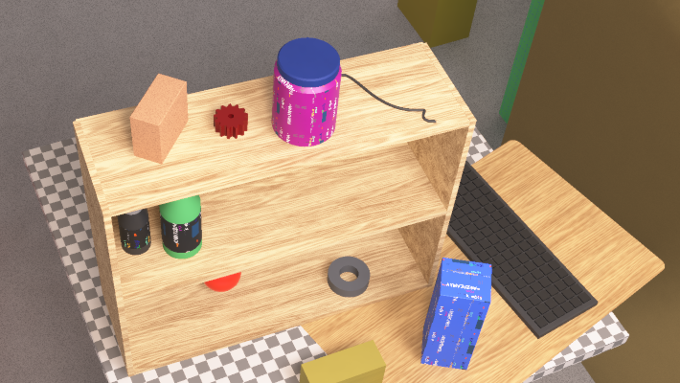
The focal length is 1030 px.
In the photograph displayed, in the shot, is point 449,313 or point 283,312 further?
point 283,312

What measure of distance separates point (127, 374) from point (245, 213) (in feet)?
1.025

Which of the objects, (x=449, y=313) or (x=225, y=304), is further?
(x=225, y=304)

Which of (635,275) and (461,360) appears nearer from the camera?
(461,360)

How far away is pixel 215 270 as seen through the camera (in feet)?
4.780

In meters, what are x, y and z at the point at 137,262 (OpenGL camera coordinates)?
(-0.287, -0.101, -1.454)

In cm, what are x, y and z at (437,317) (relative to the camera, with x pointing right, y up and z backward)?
(14.4, -18.6, -152.0)

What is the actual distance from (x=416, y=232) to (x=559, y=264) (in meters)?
0.260

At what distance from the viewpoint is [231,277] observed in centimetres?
163.3

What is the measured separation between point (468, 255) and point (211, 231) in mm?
483

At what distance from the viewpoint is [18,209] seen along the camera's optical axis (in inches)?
105.28

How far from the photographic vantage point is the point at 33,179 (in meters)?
1.797

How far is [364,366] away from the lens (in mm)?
1548

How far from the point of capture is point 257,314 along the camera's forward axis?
64.87 inches

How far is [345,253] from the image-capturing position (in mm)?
1739

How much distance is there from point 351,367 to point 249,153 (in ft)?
1.308

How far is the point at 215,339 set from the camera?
1.612m
